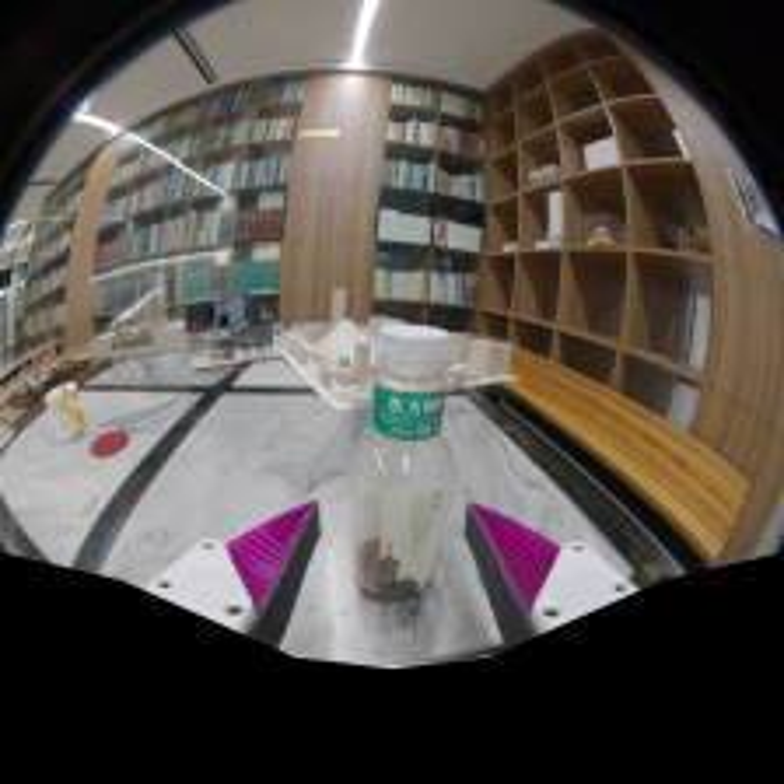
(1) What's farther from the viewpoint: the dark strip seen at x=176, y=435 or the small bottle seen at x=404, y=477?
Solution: The dark strip is farther.
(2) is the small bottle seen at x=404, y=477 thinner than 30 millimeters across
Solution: Nope.
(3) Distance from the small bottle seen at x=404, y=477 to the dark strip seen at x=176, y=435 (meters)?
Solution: I'd say 0.435 meters.
